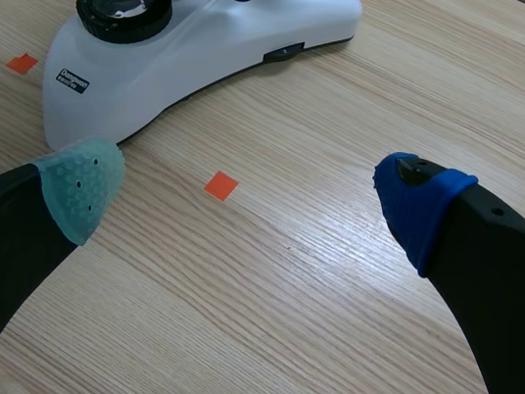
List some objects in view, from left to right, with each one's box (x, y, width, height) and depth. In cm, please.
orange tape square: [6, 53, 32, 21]; 33.8 cm
orange tape square: [205, 172, 34, 29]; 30.1 cm

